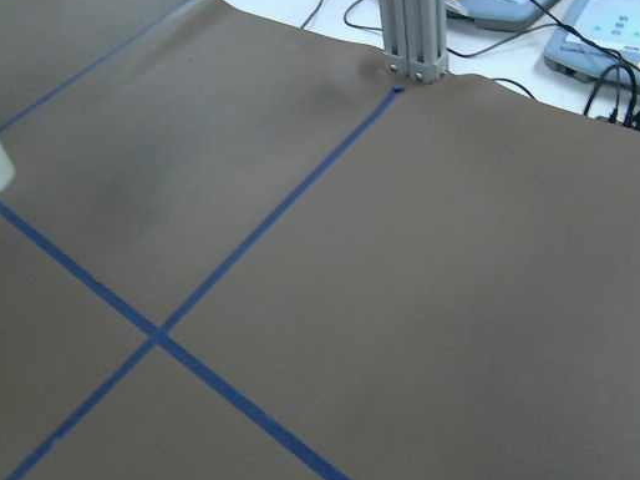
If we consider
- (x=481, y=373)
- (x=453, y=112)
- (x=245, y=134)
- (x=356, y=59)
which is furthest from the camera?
(x=356, y=59)

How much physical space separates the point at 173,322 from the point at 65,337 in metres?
0.094

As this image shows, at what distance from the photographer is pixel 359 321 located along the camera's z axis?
1.470ft

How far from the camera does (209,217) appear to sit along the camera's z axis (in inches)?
21.60

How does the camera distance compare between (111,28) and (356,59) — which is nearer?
(356,59)

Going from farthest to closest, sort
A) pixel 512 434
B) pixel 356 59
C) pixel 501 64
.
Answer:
pixel 501 64 → pixel 356 59 → pixel 512 434

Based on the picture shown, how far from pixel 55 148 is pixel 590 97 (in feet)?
2.045

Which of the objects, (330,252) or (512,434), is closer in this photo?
(512,434)

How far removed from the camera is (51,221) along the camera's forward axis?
1.922ft

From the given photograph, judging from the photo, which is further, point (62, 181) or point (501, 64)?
point (501, 64)

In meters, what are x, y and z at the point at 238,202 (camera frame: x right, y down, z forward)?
(-0.078, -0.036, 0.554)

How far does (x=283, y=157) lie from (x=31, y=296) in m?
0.265

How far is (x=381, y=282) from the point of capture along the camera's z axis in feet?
1.531

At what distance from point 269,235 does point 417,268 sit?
13.9 centimetres

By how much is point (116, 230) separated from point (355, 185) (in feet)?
0.768

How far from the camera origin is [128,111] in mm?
684

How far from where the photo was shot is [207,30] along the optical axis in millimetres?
768

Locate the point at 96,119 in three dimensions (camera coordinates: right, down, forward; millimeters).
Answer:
(-265, -143, 687)

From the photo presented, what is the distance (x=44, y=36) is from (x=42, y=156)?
11.19 inches

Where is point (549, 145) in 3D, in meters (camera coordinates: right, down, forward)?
(0.213, -0.088, 0.525)

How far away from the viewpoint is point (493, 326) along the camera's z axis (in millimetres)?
423

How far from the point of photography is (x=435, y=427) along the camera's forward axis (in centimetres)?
38.6

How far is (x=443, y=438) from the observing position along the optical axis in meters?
0.380
